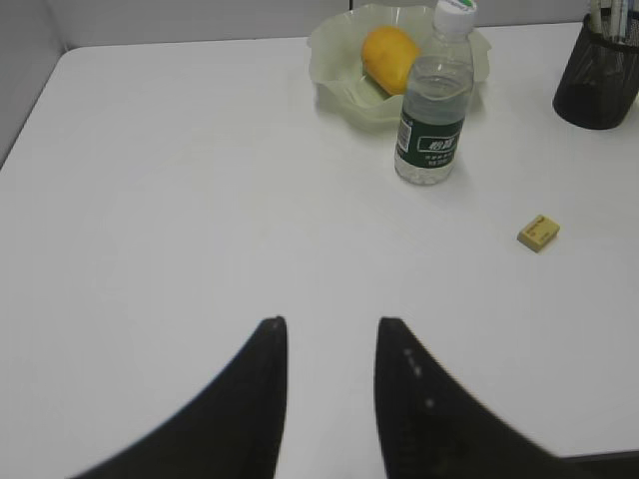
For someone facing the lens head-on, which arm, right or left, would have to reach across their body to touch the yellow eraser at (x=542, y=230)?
right
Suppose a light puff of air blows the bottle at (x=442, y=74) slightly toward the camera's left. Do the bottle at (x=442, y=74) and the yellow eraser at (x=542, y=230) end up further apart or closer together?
further apart
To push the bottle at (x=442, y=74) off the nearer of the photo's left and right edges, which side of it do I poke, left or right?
left
